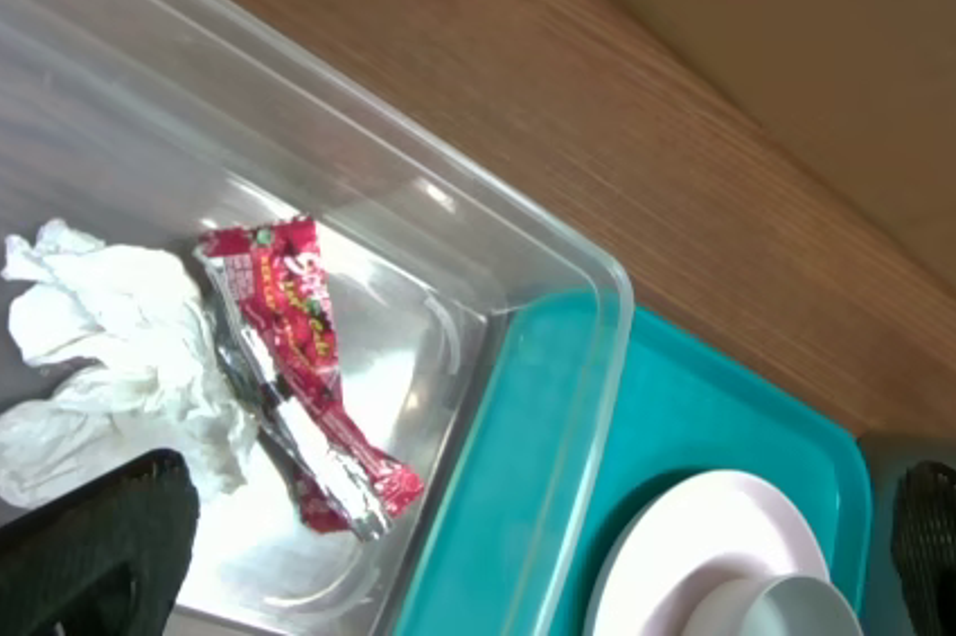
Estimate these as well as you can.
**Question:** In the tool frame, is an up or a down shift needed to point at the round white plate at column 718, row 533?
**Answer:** Down.

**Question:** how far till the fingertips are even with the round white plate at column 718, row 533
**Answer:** ~23.2 cm.

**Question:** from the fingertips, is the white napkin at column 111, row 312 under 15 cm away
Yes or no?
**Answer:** No.

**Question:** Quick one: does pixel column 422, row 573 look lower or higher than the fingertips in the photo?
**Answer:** Lower.

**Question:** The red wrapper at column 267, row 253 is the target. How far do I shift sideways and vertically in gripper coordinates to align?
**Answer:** Left by 11.3 cm / down by 6.5 cm.

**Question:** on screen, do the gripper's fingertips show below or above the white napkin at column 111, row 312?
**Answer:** Below.

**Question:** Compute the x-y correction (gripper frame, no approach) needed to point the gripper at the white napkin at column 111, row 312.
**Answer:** Left by 16.1 cm / down by 7.3 cm.

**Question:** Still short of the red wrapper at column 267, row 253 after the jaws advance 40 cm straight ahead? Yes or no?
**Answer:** No.

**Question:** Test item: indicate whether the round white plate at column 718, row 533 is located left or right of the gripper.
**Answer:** Right.

